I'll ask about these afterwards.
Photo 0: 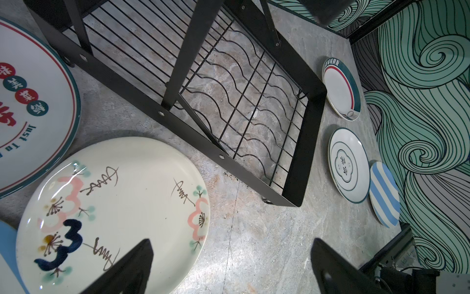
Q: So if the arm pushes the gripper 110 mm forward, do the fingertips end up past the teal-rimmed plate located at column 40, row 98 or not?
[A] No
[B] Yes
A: A
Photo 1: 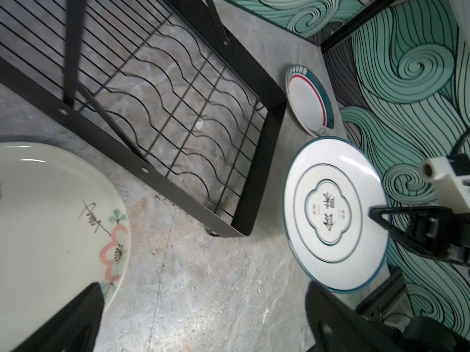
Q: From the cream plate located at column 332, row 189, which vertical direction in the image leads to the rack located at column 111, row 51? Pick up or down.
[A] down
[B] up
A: B
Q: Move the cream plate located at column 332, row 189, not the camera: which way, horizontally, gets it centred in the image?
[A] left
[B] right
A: A
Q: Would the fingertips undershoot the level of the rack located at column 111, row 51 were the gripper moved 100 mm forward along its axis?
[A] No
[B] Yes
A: B
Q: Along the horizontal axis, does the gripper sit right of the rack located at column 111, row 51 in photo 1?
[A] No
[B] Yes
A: B
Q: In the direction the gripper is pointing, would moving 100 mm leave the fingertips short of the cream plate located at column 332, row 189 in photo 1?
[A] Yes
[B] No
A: A
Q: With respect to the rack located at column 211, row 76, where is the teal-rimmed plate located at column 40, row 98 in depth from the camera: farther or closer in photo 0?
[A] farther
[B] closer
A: B
